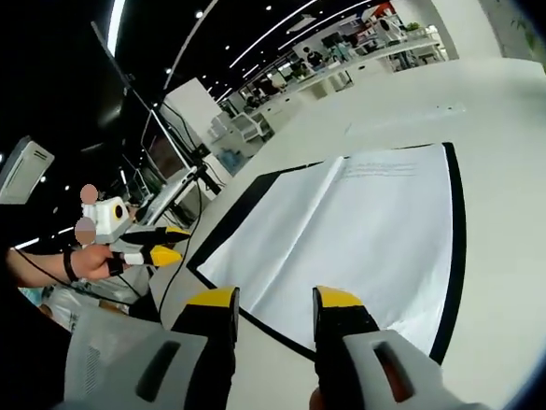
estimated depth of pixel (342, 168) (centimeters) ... 30.8
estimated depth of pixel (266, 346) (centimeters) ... 16.7
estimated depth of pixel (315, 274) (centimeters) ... 19.5
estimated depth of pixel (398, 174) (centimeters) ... 22.4
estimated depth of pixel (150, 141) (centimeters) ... 62.8
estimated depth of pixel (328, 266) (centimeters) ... 19.2
